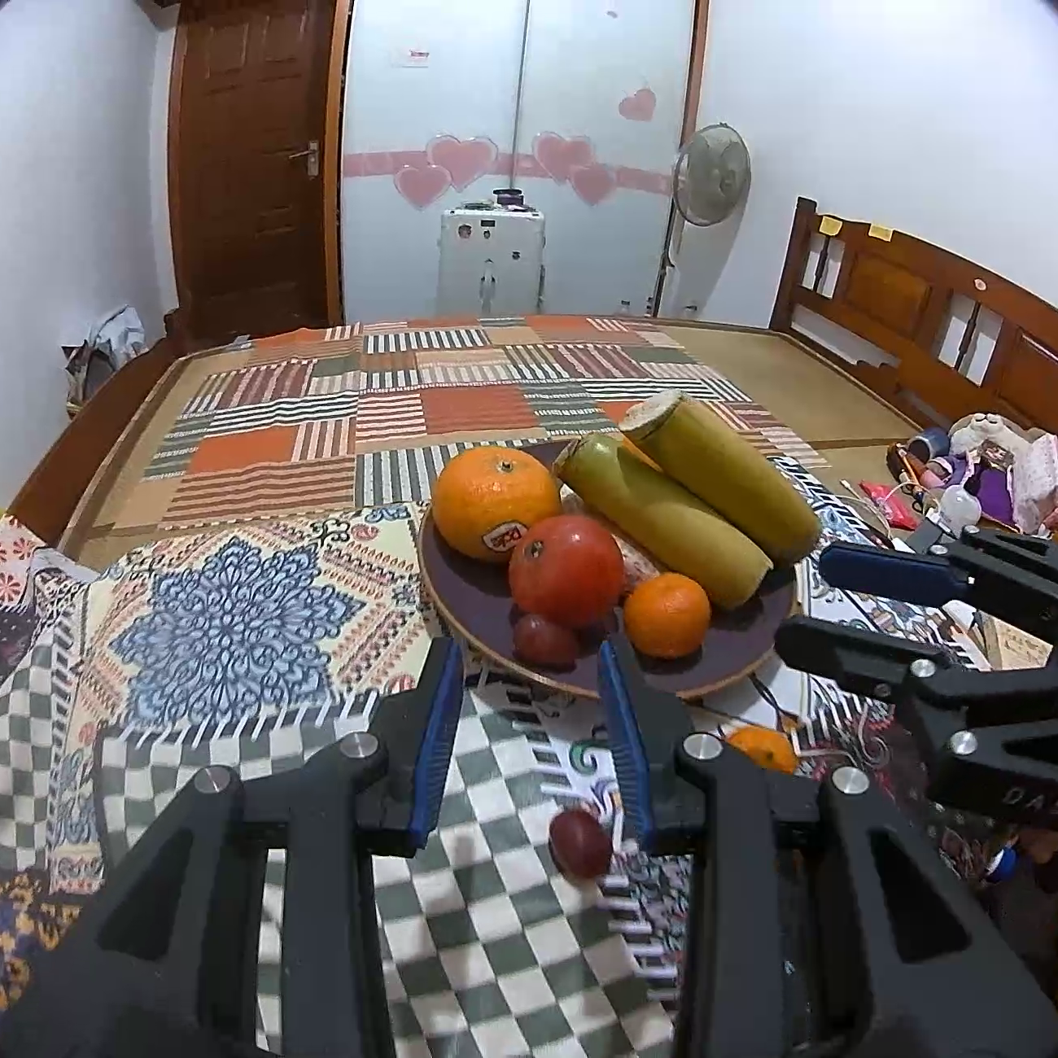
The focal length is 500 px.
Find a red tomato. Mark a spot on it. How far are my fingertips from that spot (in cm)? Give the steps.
Where the fingertips would meet: at (533, 655), depth ≈ 13.1 cm
Red tomato: at (566, 570), depth ≈ 19.5 cm
Ahead = object depth - fingertip depth = 19.5 - 13.1 = 6.4 cm
Right of the fingertips ≈ 1.3 cm
Down from the fingertips ≈ -1.7 cm
Distance = sqrt(ahead^2 + right^2 + down^2) = sqrt(6.4^2 + 1.3^2 + (-1.7)^2) = 6.7 cm
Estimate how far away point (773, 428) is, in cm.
88.5
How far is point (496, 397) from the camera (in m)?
0.858
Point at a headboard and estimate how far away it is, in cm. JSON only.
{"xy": [891, 288], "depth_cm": 105.1}
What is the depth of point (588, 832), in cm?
14.3
